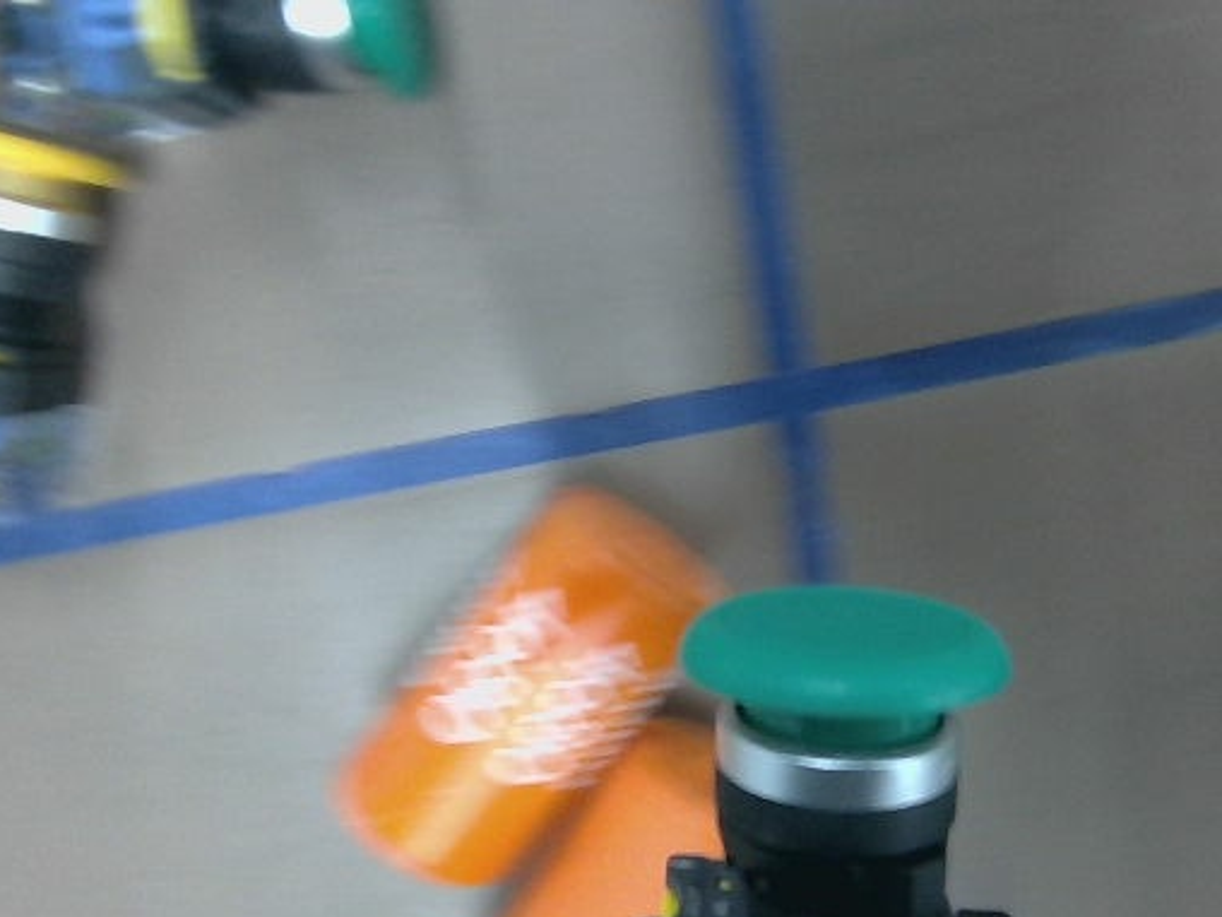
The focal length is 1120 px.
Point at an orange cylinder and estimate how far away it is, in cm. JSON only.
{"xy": [556, 667], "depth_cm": 24.8}
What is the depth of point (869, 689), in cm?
12.8
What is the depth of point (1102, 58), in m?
0.256
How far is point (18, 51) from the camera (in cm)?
21.9
